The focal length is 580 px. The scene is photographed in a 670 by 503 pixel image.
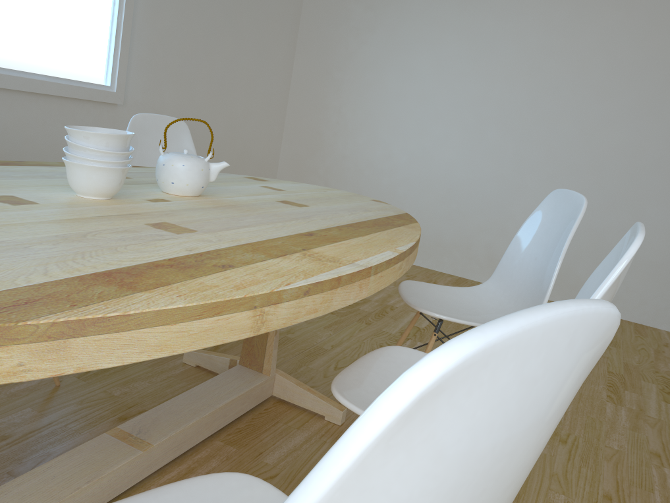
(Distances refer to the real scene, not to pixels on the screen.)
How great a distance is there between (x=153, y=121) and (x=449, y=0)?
2.72 meters

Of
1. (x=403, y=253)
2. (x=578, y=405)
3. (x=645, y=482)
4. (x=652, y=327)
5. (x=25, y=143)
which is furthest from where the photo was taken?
(x=652, y=327)

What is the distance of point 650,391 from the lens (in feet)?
9.19

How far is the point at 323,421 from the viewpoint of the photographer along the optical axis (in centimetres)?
201

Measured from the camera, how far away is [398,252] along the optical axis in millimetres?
1306

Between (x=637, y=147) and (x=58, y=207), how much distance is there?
379 centimetres

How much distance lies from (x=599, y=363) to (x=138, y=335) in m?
2.90

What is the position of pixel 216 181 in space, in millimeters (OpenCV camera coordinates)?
(-408, -241, 1996)

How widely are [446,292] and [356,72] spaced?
3.04 m

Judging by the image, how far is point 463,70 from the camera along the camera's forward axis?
431 cm

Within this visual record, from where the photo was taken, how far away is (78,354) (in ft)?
2.18

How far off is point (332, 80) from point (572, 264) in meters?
2.37

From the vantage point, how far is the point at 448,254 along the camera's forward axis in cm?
454

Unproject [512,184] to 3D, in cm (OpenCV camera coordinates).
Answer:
(130, -49, 426)

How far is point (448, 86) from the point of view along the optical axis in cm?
437

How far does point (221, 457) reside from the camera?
1712 millimetres

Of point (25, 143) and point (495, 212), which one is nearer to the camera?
point (25, 143)

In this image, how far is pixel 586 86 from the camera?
3966 millimetres

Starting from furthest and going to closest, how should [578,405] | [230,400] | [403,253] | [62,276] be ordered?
[578,405]
[230,400]
[403,253]
[62,276]

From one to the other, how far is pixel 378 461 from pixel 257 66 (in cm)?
450

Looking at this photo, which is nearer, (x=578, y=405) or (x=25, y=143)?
(x=578, y=405)

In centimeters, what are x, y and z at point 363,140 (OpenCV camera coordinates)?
(23, -91, 472)

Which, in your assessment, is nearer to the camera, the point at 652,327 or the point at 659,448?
the point at 659,448
